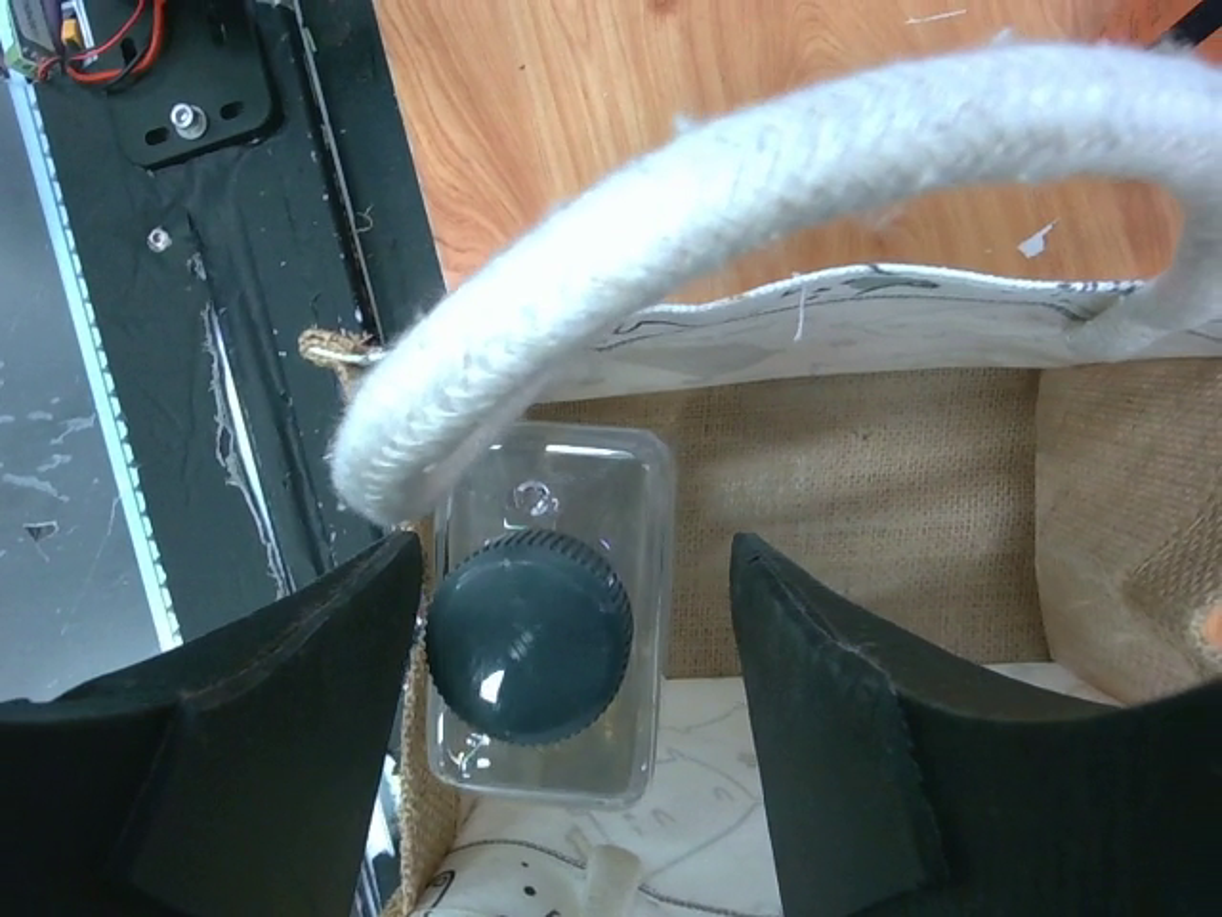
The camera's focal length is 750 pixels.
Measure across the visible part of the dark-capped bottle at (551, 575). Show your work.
Actual size: about 7.5 cm
Opposite edges: (531, 800), (565, 425)
Apparent size = sqrt((565 - 531)^2 + (800 - 425)^2) = 377 px
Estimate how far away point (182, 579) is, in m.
0.324
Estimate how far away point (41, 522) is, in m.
0.332
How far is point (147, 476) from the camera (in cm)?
32.3
